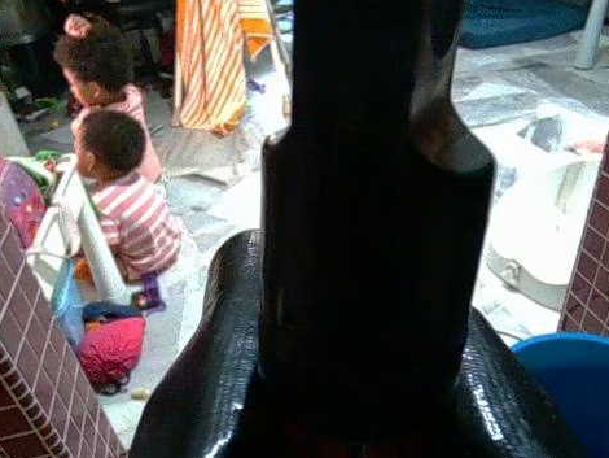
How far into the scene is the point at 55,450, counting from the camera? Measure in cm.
64.7cm.
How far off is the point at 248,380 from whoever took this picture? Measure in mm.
59mm.
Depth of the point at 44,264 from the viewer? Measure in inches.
34.3in.
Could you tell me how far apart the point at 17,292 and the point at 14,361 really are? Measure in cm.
9.3cm.
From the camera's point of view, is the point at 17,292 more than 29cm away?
Yes.
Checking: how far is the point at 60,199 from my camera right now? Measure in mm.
1002mm.
